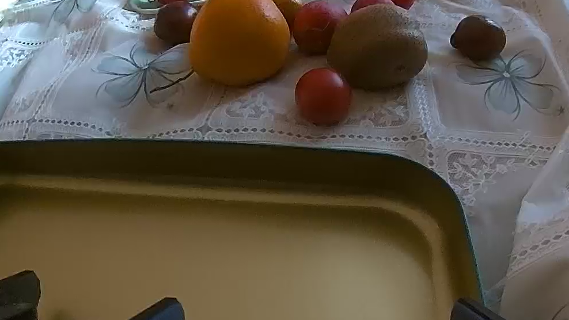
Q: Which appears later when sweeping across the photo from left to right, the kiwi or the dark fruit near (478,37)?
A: the dark fruit
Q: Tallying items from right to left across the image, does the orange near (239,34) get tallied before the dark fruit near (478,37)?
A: no
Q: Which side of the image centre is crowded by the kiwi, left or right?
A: right
